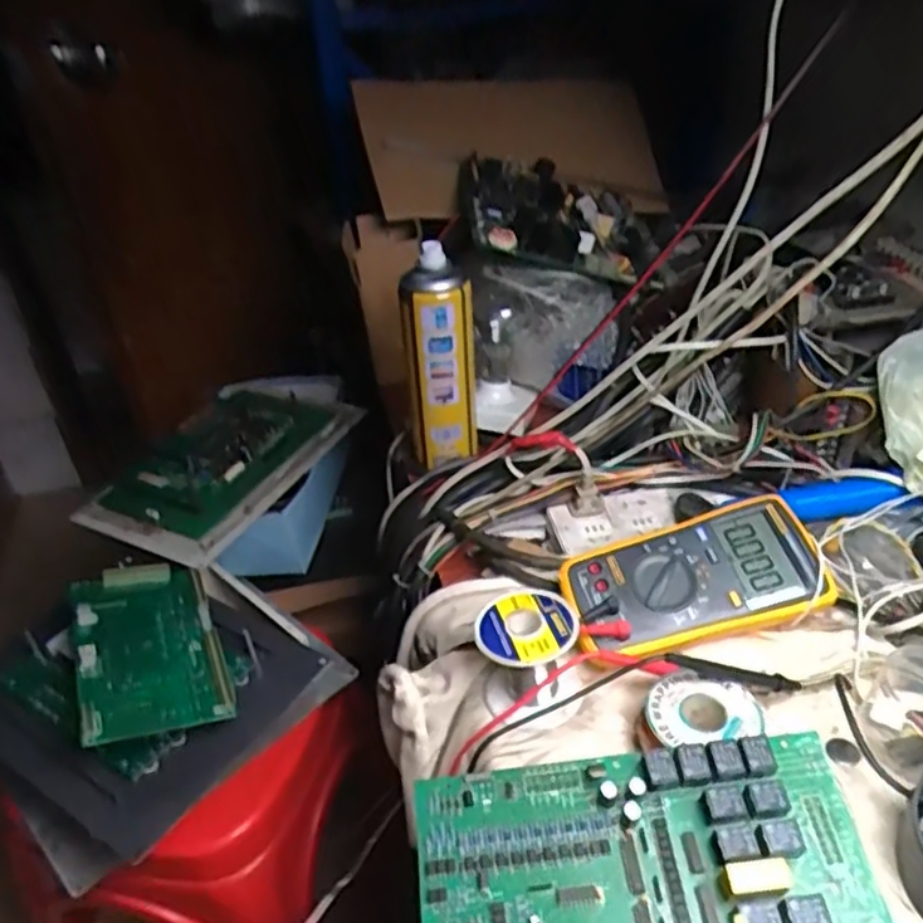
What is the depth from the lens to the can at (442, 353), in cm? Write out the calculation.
Edge pixels: (428, 240), (446, 461)
True span parallel to the image plane ≈ 21.3 cm
Apparent span = √((446 − 428)² + (461 − 240)²) = 222 px
Focal length ≈ 760 px
Distance from the camera = focal length × true span / apparent span = 760 × 21.3 / 222 = 72.9 cm
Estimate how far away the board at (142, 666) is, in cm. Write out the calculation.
Edge pixels: (150, 564), (150, 736)
True span parallel to the image plane ≈ 15.8 cm
Apparent span = 736 − 564 = 172 px
Distance from the camera = focal length × true span / apparent span = 760 × 15.8 / 172 = 69.8 cm
